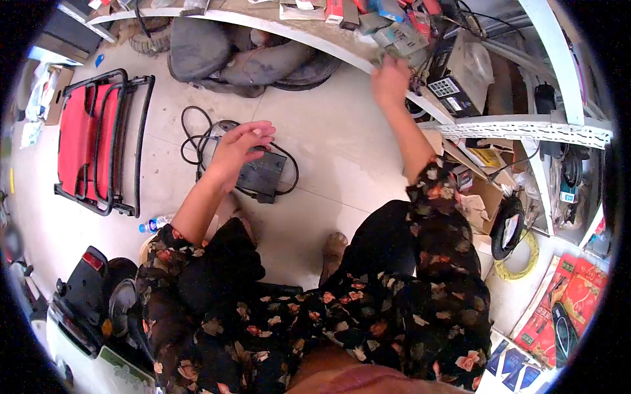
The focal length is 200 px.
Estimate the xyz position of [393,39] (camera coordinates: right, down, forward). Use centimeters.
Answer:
(19.6, -35.2, 34.2)

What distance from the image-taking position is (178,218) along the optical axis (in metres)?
0.27

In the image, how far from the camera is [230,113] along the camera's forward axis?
59.6 centimetres

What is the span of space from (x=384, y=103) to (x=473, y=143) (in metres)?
0.47

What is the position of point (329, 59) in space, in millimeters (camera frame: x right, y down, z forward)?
(67, -433, 564)

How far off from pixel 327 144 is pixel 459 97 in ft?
1.53

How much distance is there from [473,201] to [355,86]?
0.71 meters

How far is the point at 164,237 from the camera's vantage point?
258 millimetres

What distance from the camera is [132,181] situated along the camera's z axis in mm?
449

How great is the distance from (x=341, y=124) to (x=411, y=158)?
40.8cm

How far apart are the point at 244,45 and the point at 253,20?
0.598ft

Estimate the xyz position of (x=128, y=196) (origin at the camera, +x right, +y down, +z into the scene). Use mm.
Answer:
(-589, 19, 465)

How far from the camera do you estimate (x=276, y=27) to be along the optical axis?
1.129 ft

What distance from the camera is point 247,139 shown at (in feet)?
0.99

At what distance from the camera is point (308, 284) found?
2.410 feet

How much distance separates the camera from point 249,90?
1.854ft

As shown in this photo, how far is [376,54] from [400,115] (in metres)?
0.19

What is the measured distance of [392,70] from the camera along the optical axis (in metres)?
0.33
